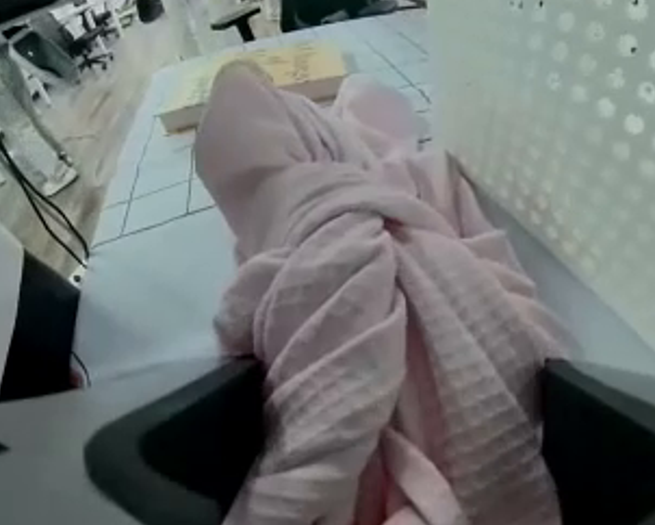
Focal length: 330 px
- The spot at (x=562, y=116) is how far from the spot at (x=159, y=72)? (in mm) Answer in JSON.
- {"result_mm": 662}
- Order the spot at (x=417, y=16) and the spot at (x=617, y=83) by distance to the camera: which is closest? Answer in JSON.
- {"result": "spot at (x=617, y=83)"}
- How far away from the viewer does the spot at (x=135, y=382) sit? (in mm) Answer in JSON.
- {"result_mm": 199}
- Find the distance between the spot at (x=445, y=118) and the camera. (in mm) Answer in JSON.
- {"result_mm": 223}
